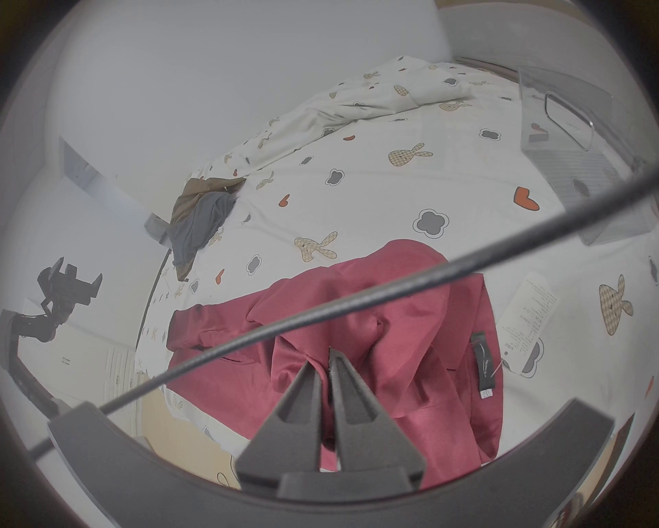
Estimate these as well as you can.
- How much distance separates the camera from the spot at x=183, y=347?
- 0.322 m
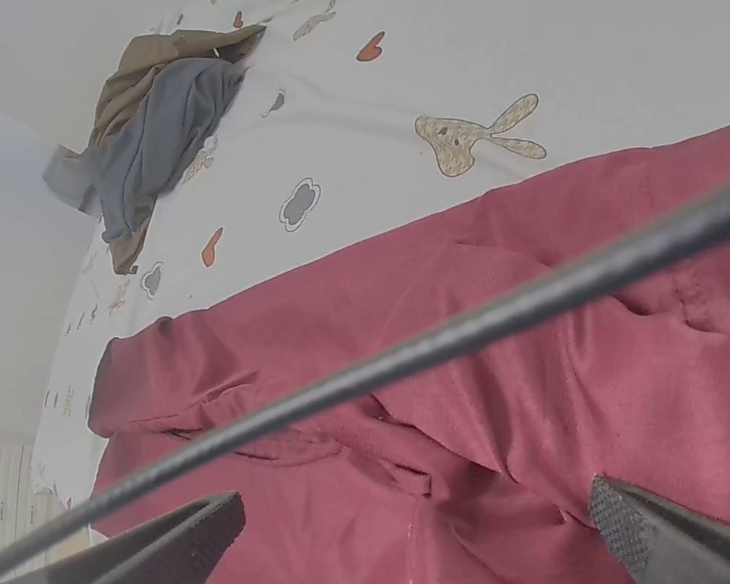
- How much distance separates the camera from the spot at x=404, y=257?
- 0.203 m
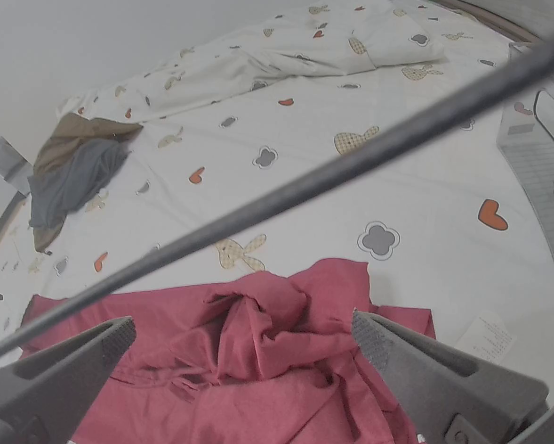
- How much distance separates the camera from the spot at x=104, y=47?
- 0.846 m
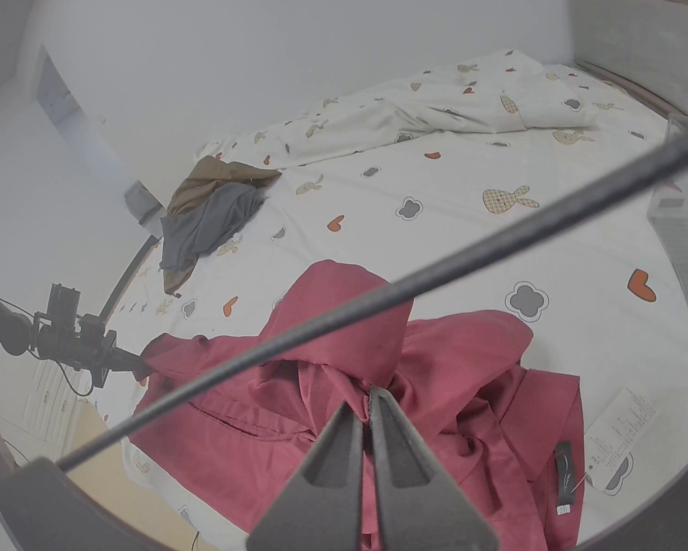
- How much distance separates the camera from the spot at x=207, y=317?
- 0.457 m
